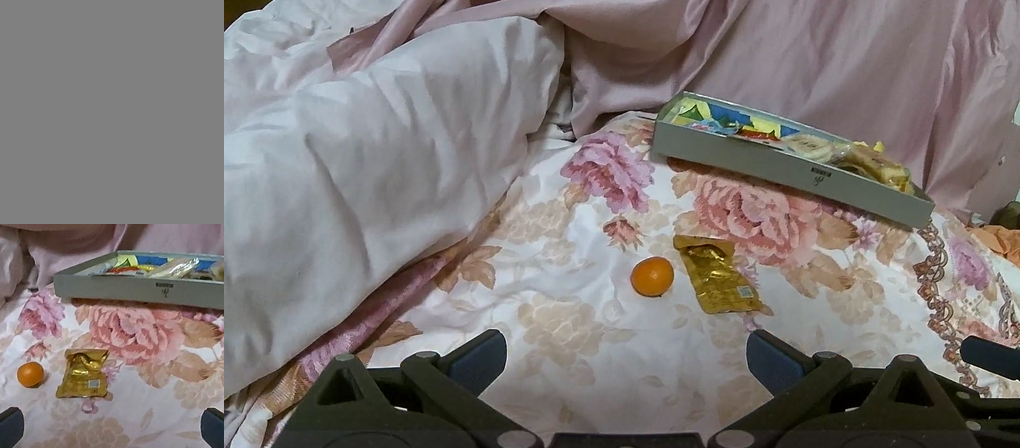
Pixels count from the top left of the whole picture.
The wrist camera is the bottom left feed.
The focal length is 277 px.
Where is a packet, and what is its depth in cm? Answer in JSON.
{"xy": [84, 373], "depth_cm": 34.9}
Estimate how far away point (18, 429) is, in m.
0.12
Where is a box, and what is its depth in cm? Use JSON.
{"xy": [169, 295], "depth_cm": 34.9}
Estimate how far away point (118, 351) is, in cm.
39.0
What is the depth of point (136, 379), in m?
0.34
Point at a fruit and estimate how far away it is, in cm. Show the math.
Pixel: (31, 374)
Endpoints: (31, 361), (31, 388)
Span in the image = 388 - 361 = 27 px
Real span: about 3.4 cm
Depth = focal length * real span / span in the image = 277 * 3.4 / 27 = 34.9 cm
